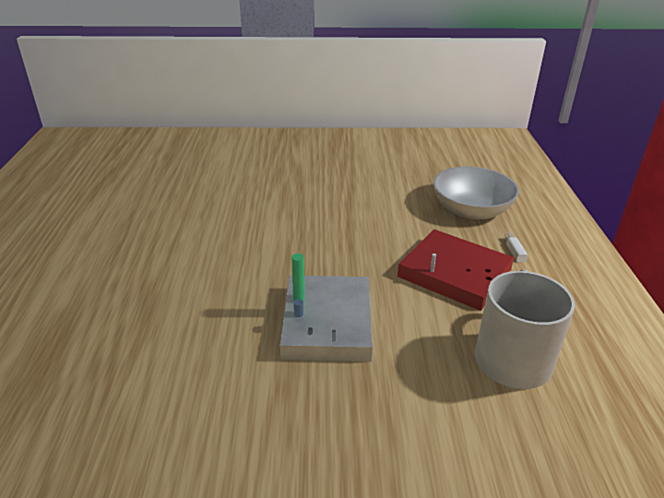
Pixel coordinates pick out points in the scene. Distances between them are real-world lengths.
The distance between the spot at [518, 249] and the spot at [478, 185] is 17.5 centimetres.
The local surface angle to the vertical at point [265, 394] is 90°.
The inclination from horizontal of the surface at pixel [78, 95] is 90°.
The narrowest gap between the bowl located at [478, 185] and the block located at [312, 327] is 20.4 centimetres.
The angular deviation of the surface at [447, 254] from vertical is 90°.
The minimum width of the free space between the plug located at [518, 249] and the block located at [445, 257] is 2.0 centimetres.
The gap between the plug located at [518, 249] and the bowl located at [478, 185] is 3.4 centimetres.
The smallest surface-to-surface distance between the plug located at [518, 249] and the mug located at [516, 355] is 11.4 centimetres.
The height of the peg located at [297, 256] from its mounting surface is 6.2 centimetres.
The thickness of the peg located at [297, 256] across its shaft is 1.4 centimetres.
